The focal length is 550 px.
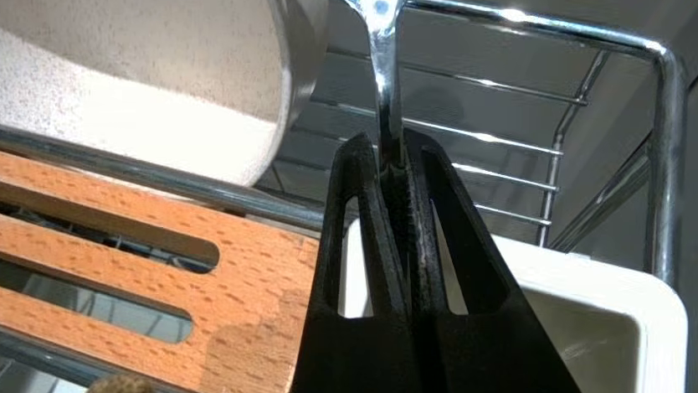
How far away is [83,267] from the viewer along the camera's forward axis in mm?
154

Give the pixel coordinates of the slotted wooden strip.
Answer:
(66,243)

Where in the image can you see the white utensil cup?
[639,334]

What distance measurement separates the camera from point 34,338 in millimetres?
147

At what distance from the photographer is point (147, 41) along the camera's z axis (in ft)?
0.668

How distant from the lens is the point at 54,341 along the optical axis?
147 millimetres

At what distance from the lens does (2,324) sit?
0.148 metres
